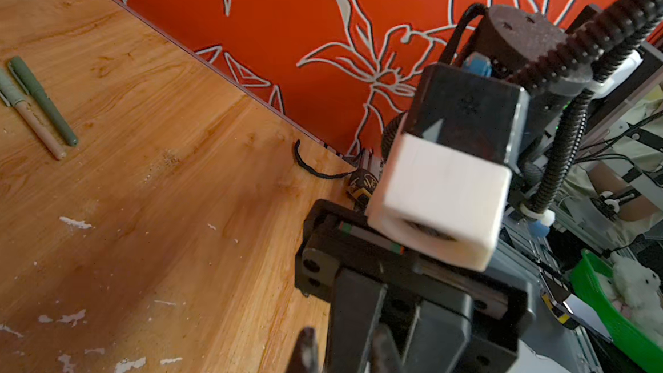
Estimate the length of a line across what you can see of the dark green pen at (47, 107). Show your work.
Actual size ≈ 13.2 cm
Edge pixels: (11, 58), (75, 145)
Size in pixels = √((75 - 11)² + (145 - 58)²) = 108 px
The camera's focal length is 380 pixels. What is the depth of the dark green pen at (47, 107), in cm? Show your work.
Distance from the camera = focal length · actual size / size in pixels = 380 · 13.2 / 108 = 46.4 cm
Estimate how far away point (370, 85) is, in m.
0.759
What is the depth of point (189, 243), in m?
0.435
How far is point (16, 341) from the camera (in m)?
0.293
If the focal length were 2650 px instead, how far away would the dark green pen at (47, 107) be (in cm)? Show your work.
Distance from the camera = focal length · actual size / size in pixels = 2650 · 13.2 / 108 = 323.9 cm
